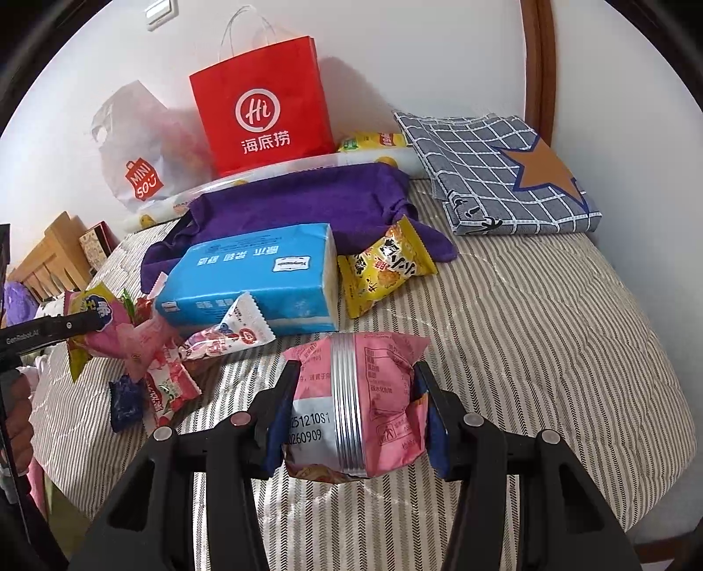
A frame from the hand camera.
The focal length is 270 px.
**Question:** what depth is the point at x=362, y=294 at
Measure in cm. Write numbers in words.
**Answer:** twenty-three centimetres

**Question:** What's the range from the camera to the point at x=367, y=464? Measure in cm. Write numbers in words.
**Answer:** eight centimetres

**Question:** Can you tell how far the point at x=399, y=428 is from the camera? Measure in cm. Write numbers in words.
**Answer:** nine centimetres

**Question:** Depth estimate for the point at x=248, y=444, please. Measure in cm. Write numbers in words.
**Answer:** seven centimetres

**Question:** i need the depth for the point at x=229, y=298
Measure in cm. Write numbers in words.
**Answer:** eighteen centimetres

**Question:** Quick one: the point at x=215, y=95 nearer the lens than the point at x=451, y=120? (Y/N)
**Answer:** Y

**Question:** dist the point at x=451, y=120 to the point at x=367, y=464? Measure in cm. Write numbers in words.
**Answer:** fifty-six centimetres

